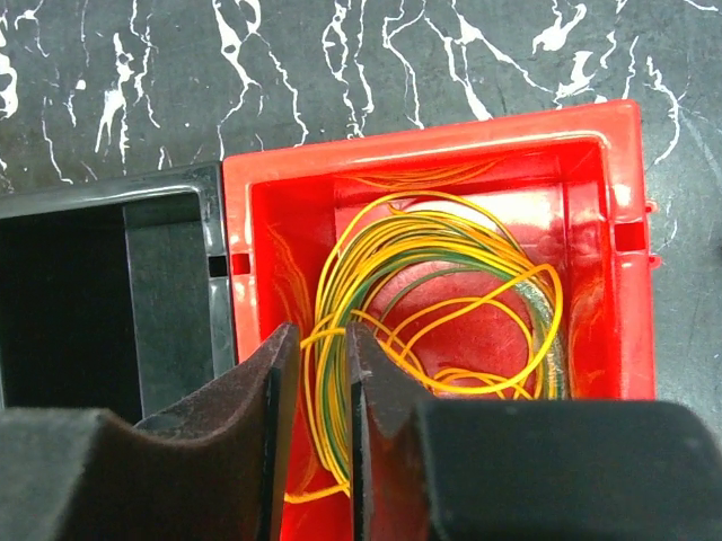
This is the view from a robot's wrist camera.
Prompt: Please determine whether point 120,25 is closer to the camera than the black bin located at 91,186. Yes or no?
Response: No.

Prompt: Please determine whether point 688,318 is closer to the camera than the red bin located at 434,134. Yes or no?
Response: No.

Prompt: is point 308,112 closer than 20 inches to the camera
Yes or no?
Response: Yes.

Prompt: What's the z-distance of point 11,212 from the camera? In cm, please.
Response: Close to 18.4 centimeters.

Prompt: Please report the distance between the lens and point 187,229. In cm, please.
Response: I'd estimate 25.1 centimeters.

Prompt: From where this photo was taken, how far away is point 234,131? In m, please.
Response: 0.244 meters, roughly.

